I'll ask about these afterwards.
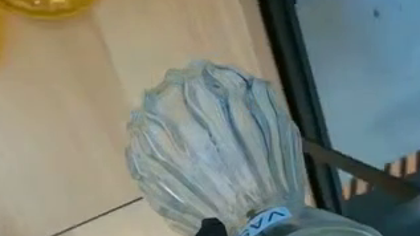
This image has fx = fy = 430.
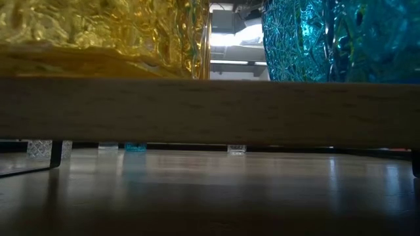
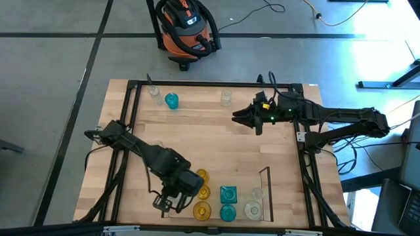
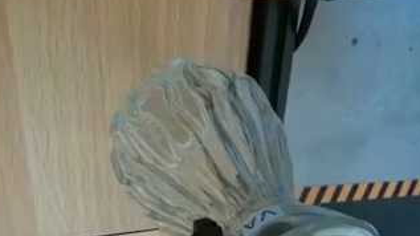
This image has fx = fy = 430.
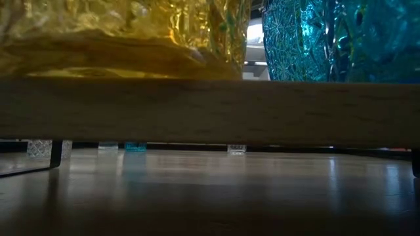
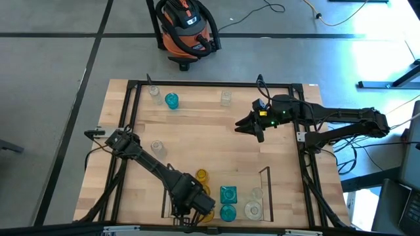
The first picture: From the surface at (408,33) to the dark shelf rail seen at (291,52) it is 111 centimetres.
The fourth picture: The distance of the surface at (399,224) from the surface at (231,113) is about 160 centimetres.
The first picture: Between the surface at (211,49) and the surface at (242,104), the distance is 16 centimetres.
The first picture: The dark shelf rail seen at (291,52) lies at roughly 32 centimetres from the camera.
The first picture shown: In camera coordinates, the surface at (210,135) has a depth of 12 centimetres.
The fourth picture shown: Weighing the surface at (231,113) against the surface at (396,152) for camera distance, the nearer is the surface at (231,113).
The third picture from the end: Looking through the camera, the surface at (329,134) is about 127 centimetres away.
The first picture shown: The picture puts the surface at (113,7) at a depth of 25 centimetres.
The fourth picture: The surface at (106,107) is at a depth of 18 centimetres.
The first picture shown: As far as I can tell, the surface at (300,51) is 32 centimetres from the camera.
